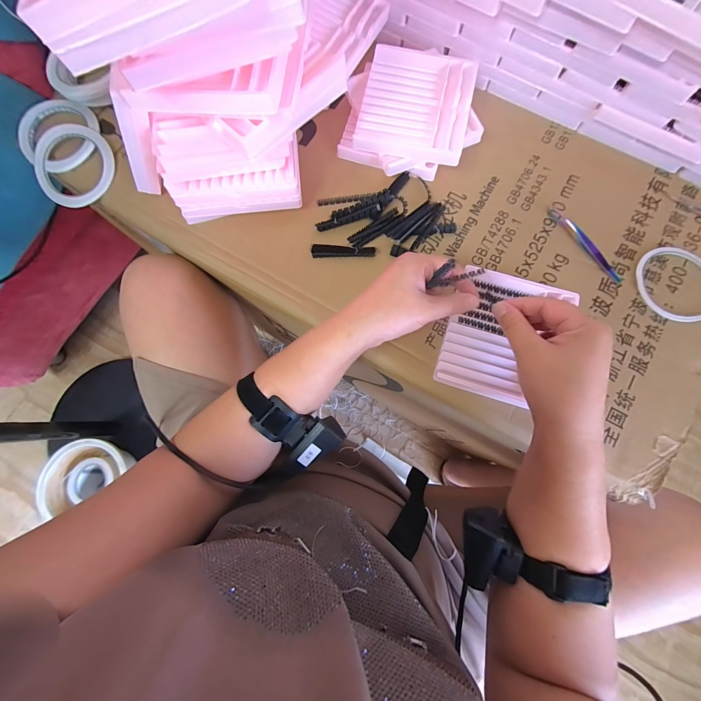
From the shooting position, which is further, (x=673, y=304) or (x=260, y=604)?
(x=673, y=304)

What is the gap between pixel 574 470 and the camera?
0.784 feet

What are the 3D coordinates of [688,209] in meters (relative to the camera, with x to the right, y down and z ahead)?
(0.423, -0.176, 0.387)

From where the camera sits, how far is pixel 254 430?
29.6 centimetres

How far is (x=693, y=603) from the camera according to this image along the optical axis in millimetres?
330

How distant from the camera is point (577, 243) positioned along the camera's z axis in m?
0.386

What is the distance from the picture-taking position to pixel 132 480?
262mm

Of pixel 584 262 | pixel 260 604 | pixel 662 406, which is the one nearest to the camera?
pixel 260 604

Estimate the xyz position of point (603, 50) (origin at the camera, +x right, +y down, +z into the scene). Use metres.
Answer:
(0.277, -0.328, 0.339)

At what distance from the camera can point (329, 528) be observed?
0.290 meters

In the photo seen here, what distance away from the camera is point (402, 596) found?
257 mm

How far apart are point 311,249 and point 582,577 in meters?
0.405

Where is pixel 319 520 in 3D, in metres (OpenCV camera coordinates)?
(-0.030, 0.165, 0.299)

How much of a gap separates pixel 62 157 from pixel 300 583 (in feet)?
1.891

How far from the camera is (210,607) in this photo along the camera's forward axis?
0.610 feet

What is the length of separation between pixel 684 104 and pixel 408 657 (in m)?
0.594

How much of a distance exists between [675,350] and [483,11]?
444mm

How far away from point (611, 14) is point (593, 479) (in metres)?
0.441

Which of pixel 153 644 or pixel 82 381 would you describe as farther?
pixel 82 381

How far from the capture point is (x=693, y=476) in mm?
831

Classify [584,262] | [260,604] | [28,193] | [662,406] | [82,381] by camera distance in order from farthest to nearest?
[82,381] → [28,193] → [584,262] → [662,406] → [260,604]

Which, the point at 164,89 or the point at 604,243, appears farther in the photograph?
the point at 604,243

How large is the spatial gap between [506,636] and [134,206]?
625mm
